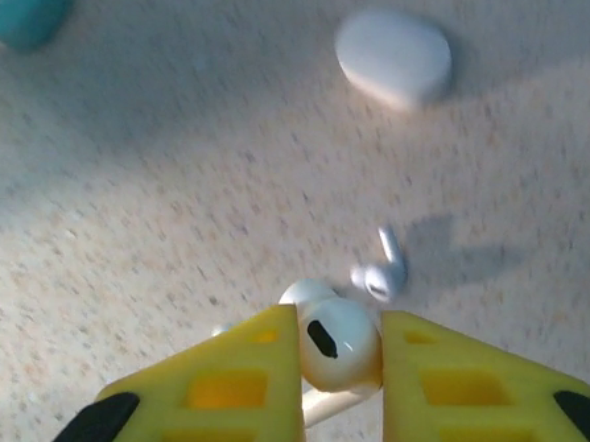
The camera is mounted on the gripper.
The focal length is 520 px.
the depth move for the closed white case at [393, 58] to reach the white earbud, relative to the camera, is closer
In order to be centred horizontally, the closed white case at [393, 58] would have to be shifted to the left.
Vertical direction of the white earbud from the closed white case at [393, 58] in the frame: down
